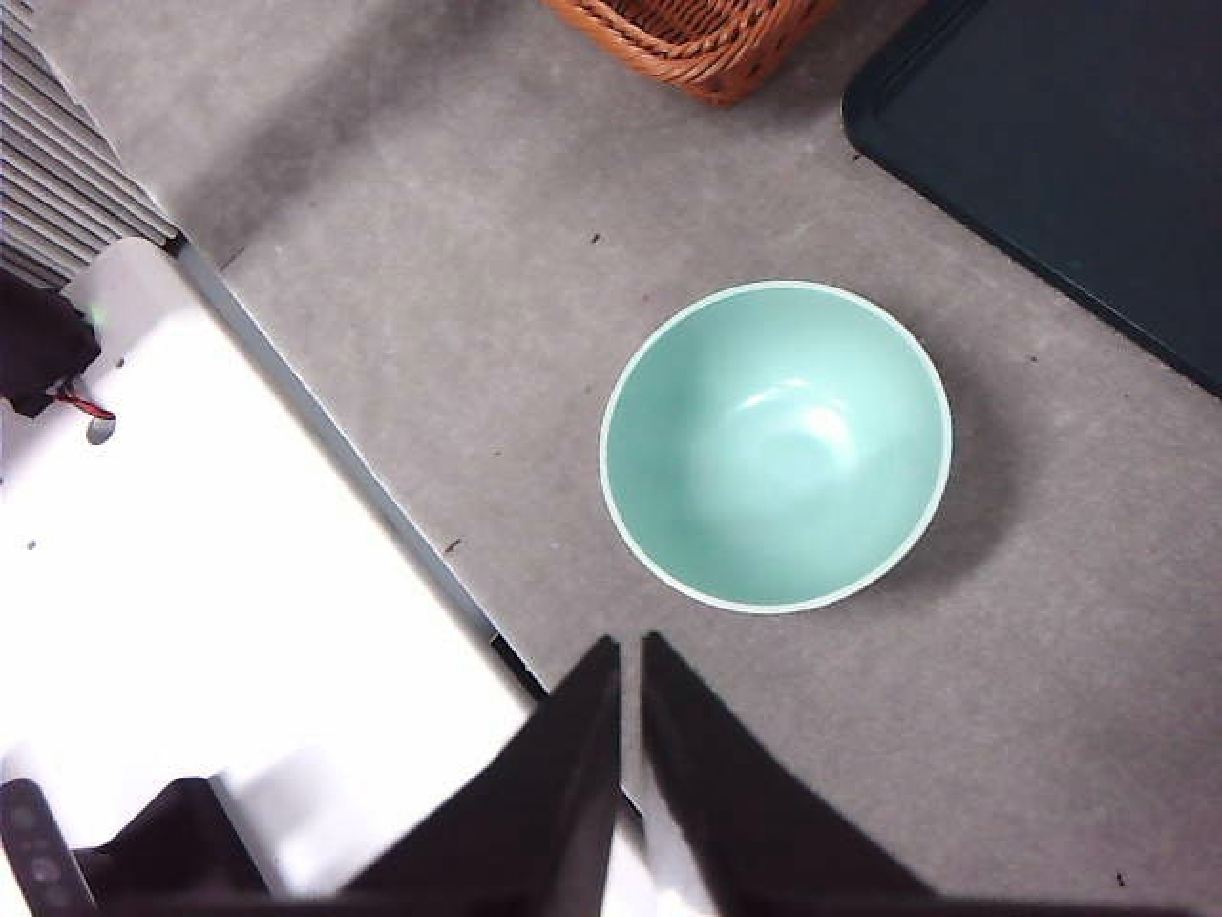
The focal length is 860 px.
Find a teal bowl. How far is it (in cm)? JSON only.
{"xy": [774, 444], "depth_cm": 34.8}
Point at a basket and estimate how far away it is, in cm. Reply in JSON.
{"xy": [715, 48], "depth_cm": 34.4}
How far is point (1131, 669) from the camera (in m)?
0.290
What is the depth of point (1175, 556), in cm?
29.6
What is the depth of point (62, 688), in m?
0.420
